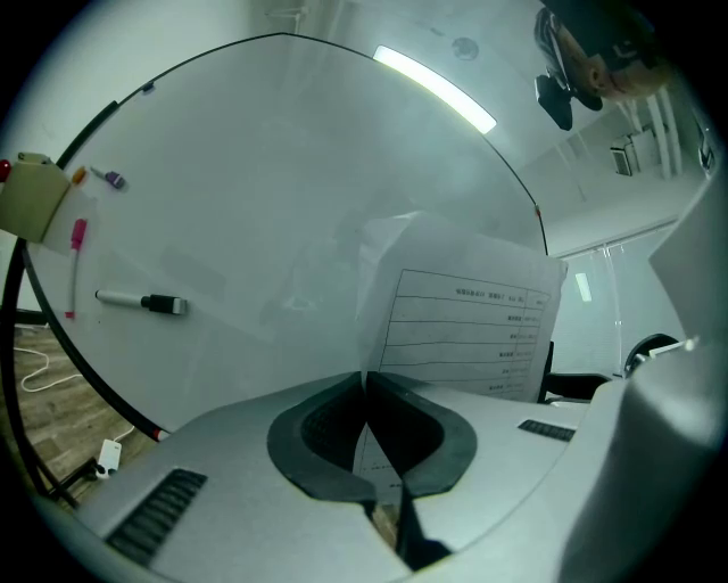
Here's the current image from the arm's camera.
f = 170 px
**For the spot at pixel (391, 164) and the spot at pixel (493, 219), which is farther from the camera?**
The spot at pixel (493, 219)

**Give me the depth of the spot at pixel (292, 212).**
15 cm

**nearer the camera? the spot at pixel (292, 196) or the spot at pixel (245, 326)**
The spot at pixel (245, 326)

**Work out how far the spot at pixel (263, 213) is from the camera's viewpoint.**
14 cm

